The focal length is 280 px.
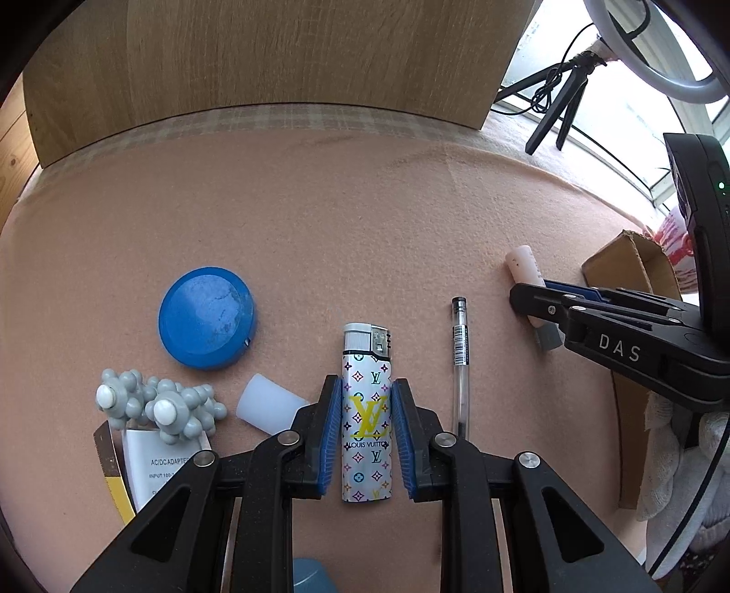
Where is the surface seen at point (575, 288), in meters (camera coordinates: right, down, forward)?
(0.132, -0.014, 0.142)

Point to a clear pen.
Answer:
(461, 361)

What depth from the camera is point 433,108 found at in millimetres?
235

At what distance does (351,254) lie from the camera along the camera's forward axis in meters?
0.16

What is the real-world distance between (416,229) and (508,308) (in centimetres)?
7.9

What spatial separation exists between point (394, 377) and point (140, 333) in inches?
5.42

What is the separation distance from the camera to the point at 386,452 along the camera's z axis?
10.8 cm

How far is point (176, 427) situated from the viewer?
0.07 m

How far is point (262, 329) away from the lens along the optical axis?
13.1 centimetres

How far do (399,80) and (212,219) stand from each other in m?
0.22

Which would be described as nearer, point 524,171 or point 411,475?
point 411,475

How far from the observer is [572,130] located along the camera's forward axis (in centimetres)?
37.6

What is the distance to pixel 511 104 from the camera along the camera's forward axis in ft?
1.07

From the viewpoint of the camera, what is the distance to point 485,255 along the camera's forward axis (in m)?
0.18

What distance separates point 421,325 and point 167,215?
0.17 meters

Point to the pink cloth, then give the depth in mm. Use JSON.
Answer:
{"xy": [365, 219], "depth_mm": 168}

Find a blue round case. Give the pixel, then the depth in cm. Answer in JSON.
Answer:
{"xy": [205, 317], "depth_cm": 11.3}

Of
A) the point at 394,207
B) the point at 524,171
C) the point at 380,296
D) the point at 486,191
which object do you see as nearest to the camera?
the point at 380,296

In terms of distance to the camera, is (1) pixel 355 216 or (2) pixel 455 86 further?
(2) pixel 455 86

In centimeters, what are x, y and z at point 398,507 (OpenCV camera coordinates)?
(1.6, 9.6, 11.3)

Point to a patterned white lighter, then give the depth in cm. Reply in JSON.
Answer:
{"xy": [366, 420], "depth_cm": 10.5}
